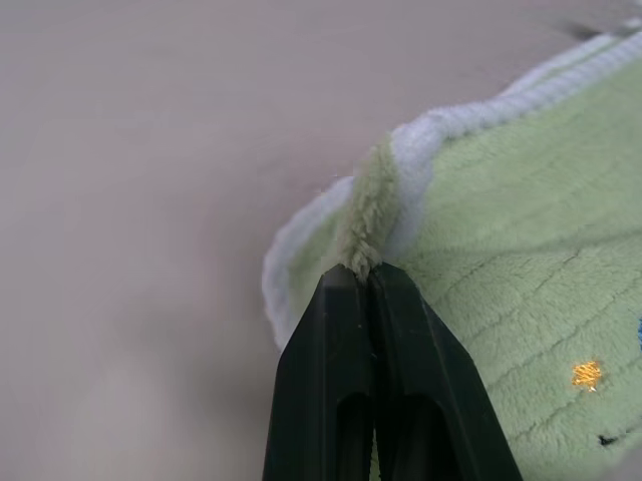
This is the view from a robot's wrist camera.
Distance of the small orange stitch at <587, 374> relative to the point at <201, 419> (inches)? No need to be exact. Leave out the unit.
4
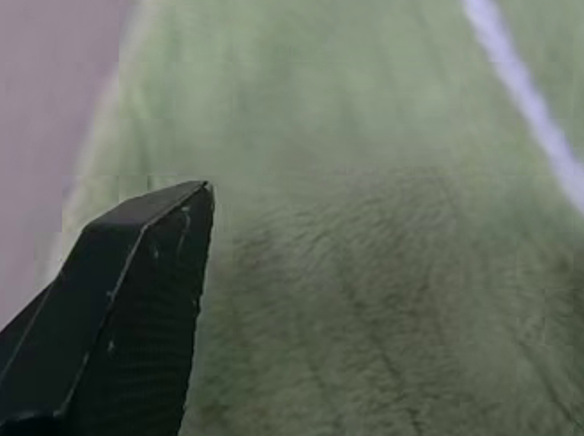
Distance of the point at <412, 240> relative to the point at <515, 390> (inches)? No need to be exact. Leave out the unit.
1
